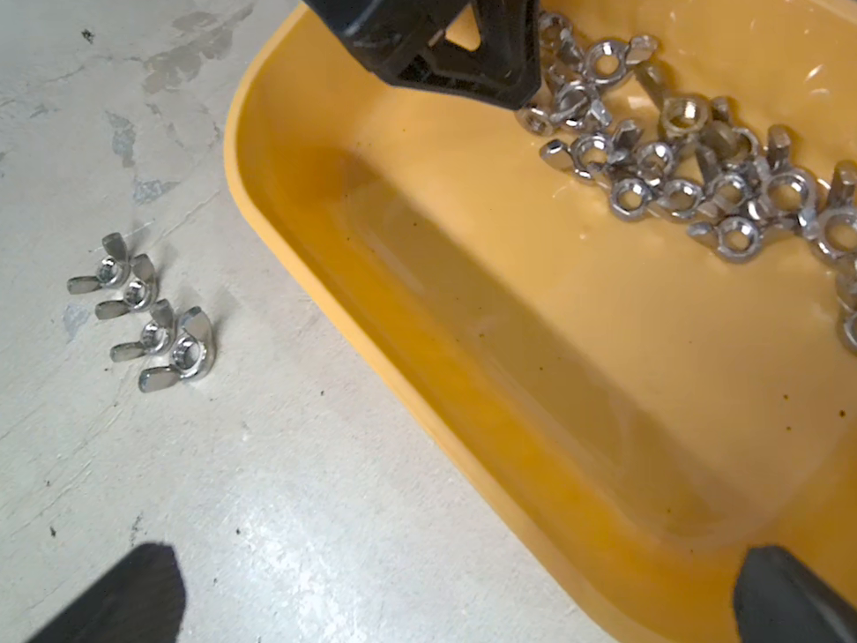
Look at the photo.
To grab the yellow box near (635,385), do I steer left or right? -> Right
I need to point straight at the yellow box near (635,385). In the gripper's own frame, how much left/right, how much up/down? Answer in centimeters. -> Right: 6.4 cm; down: 5.3 cm
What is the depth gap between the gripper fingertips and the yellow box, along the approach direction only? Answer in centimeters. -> 11.2 cm
